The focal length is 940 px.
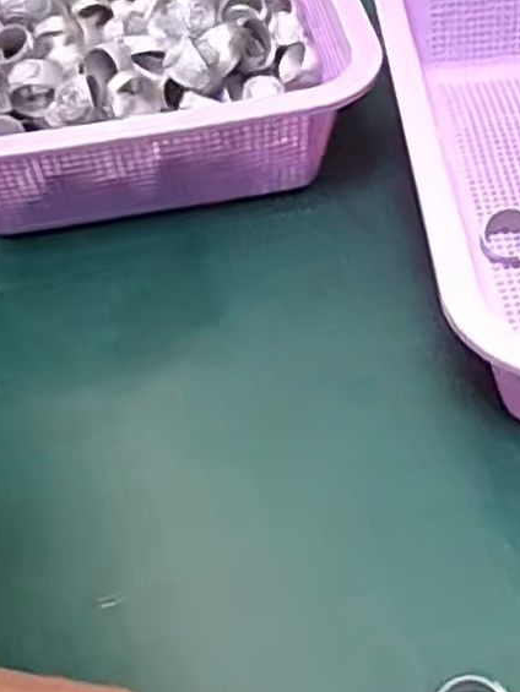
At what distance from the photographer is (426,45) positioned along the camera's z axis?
51.3cm

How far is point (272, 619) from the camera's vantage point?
1.112 ft

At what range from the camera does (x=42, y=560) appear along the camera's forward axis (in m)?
0.353

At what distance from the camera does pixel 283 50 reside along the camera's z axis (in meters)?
0.463

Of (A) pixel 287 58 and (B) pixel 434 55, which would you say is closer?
(A) pixel 287 58

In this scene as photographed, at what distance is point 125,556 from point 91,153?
16.5 centimetres

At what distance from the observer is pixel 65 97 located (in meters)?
0.420

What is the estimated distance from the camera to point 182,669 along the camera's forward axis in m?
0.330

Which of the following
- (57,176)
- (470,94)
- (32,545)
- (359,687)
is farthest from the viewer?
(470,94)

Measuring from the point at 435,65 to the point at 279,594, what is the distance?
0.320 m

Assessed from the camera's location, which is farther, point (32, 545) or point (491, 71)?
point (491, 71)

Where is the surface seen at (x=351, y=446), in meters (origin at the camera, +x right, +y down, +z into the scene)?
(0.036, 0.040, 0.376)

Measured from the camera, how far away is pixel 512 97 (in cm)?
50.1

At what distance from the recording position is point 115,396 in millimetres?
400

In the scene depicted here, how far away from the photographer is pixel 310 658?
0.330 m

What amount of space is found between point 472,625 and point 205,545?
9.9 cm

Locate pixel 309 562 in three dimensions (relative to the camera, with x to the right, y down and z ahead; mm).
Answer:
(18, 79, 349)

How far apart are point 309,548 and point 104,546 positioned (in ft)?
0.249

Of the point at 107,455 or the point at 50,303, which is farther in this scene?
the point at 50,303

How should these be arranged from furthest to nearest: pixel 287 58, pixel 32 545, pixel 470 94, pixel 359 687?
pixel 470 94 → pixel 287 58 → pixel 32 545 → pixel 359 687

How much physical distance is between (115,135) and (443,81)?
224 millimetres

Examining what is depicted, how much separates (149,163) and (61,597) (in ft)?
0.611

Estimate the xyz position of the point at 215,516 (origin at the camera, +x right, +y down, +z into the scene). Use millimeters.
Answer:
(-17, 64, 363)
